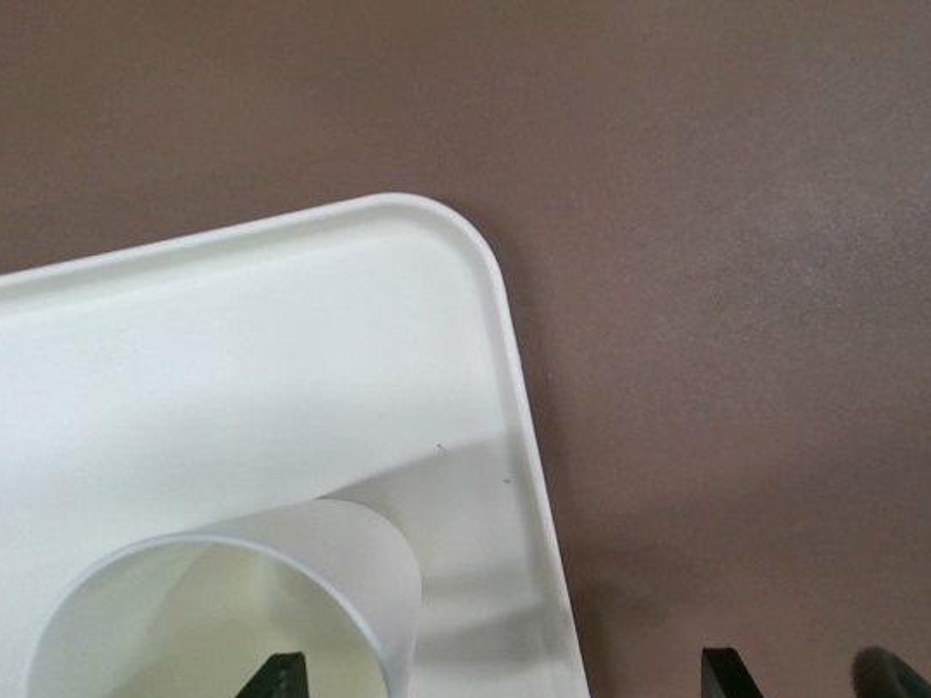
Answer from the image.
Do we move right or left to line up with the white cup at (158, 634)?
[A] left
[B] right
A

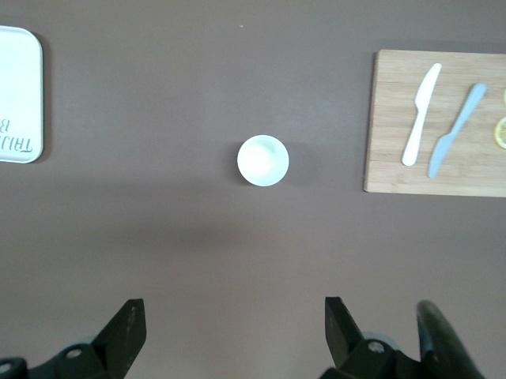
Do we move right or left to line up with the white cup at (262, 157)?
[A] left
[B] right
B

